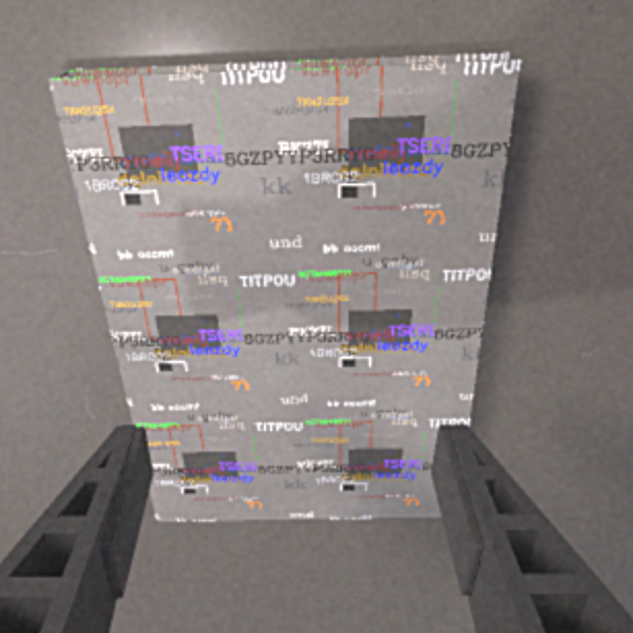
Horizontally speaking, is the point at [141, 283] right of the tool tip? Reply YES or NO.
Answer: NO.
Give the distance from the end effector fingertips to the book at pixel [293, 269]. In millimetres, please.
Answer: 55 millimetres.
tell me up or down in the wrist image to point at the point at [421, 277]
Answer: Up.
How far ahead, along the approach direction, is the point at [421, 277] from the gripper fingers (millimetres)?
Answer: 50 millimetres.
Say whether the point at [219, 285] is less than 38 millimetres from the pincer tips. Reply YES or NO.
Answer: NO.
